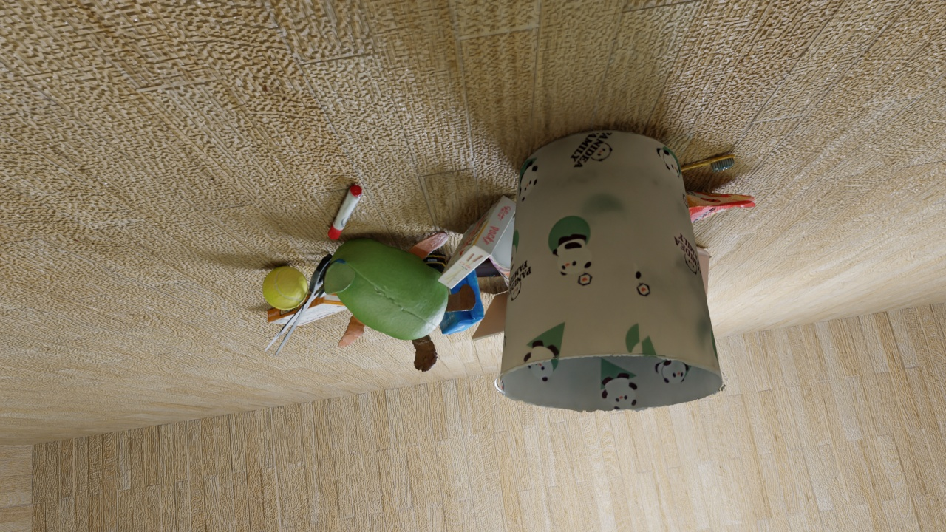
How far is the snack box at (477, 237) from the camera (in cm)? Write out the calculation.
Edges: (501, 197), (452, 288)
Physical span ≈ 13.8 cm
Span in pixels = √((501 − 452)² + (288 − 197)²) = 103 px
Focal length ≈ 680 px
Distance from the camera = focal length × physical span ÷ span in pixels = 680 × 13.8 ÷ 103 = 91.1 cm
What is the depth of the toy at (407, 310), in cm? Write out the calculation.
Edges: (324, 291), (472, 291)
Physical span ≈ 21.3 cm
Span in pixels = 472 − 324 = 148 px
Distance from the camera = focal length × physical span ÷ span in pixels = 680 × 21.3 ÷ 148 = 97.9 cm
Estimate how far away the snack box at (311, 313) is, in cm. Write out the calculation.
Edges: (267, 322), (342, 302)
Physical span ≈ 14.0 cm
Span in pixels = √((342 − 267)² + (322 − 302)²) = 78 px
Distance from the camera = focal length × physical span ÷ span in pixels = 680 × 14.0 ÷ 78 = 122.1 cm
